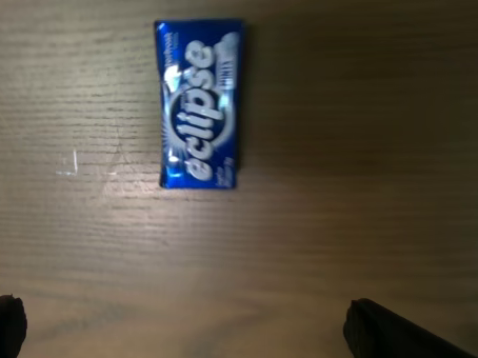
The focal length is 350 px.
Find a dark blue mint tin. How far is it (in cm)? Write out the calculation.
Pixel: (198, 43)
Endpoints: (199, 20), (199, 187)
Apparent span = 187 - 20 = 167 px
Actual span ≈ 7.4 cm
Depth = focal length * actual span / apparent span = 350 * 7.4 / 167 = 15.5 cm
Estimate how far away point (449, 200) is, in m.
0.185
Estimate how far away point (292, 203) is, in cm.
19.0
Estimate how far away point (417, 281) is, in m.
0.201
